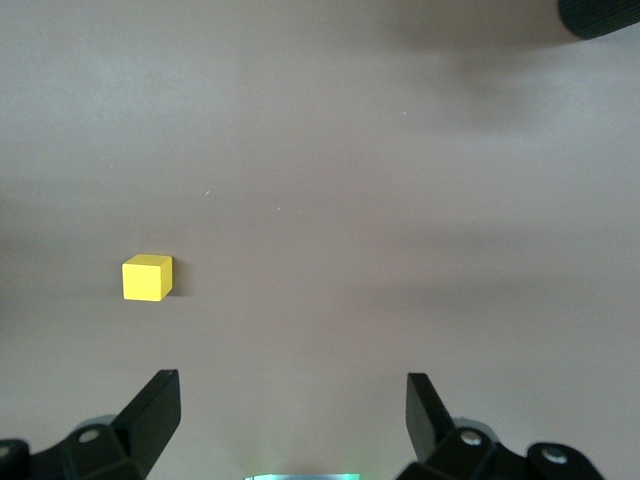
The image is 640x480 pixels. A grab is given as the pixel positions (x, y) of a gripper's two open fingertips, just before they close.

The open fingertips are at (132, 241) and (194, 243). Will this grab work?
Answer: No

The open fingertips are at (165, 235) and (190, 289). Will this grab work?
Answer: No

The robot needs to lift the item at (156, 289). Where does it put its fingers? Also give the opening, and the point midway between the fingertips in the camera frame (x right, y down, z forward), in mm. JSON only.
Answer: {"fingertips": [[148, 244], [153, 303]], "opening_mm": 86, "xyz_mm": [-237, 46, 534]}

